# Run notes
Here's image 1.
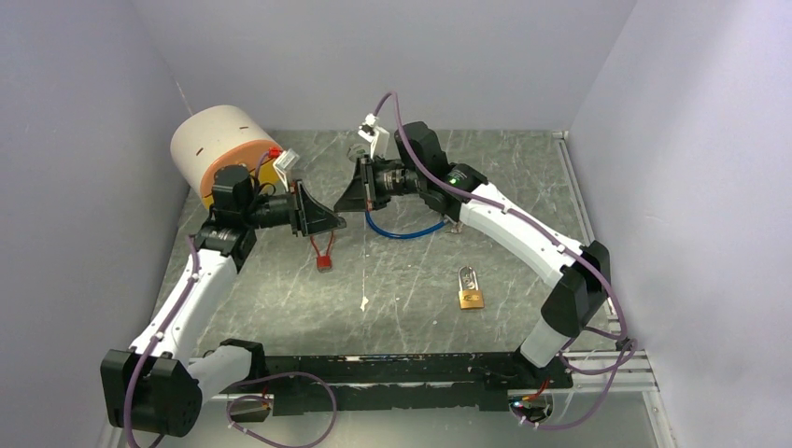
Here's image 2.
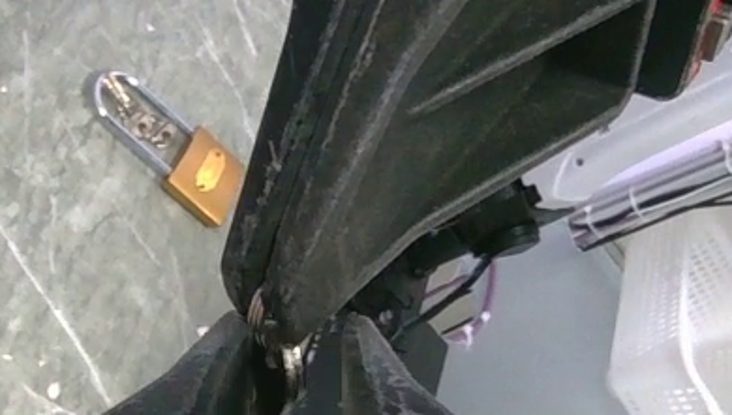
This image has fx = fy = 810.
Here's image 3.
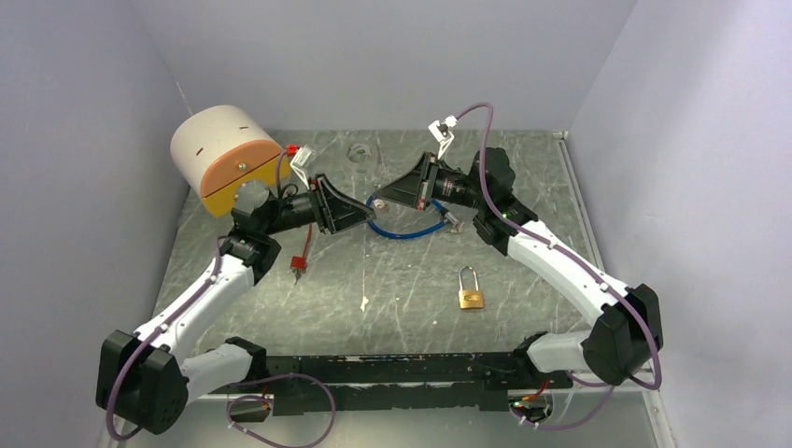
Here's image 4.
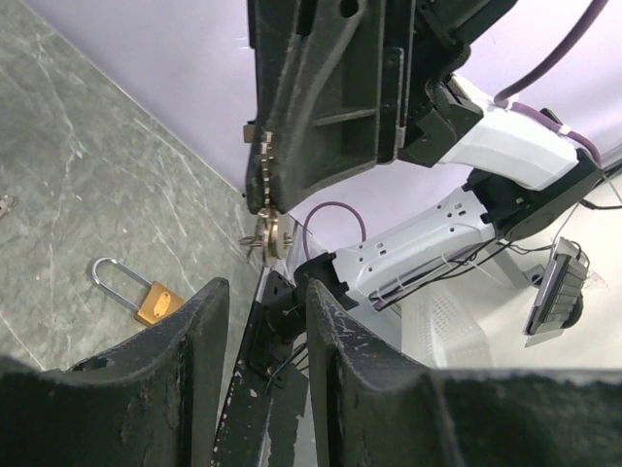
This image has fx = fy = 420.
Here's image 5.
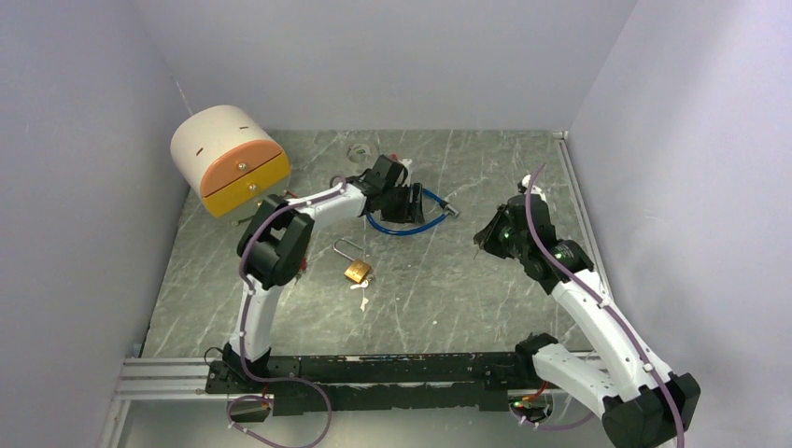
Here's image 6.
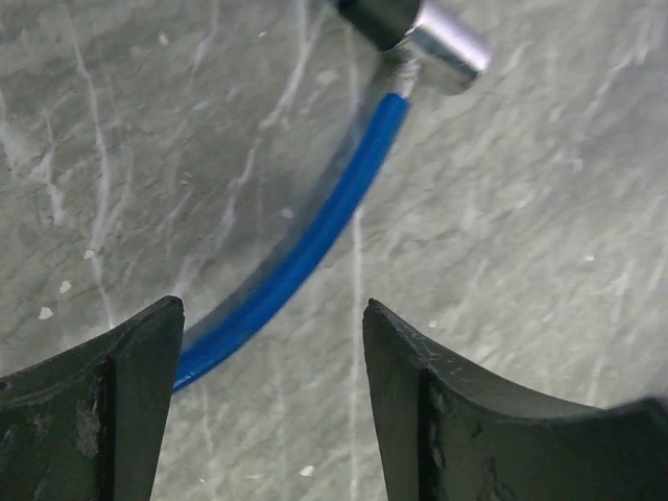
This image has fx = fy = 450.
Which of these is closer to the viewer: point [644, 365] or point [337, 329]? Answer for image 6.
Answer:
The nearer one is point [337, 329].
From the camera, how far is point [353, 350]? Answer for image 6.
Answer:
Roughly 0.217 m from the viewpoint.
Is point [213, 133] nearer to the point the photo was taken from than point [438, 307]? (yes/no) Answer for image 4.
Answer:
yes
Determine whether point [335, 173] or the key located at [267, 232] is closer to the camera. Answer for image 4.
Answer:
The key located at [267, 232] sits closer.
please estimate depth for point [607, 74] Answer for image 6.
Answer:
Maybe 0.269 m.
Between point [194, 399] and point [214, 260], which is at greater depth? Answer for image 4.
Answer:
Looks like point [214, 260].
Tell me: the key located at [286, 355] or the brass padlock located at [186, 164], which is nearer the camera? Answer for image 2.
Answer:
The key sits closer.
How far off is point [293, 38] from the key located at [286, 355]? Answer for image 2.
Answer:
~0.047 m
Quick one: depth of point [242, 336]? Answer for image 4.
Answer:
Roughly 0.584 m.
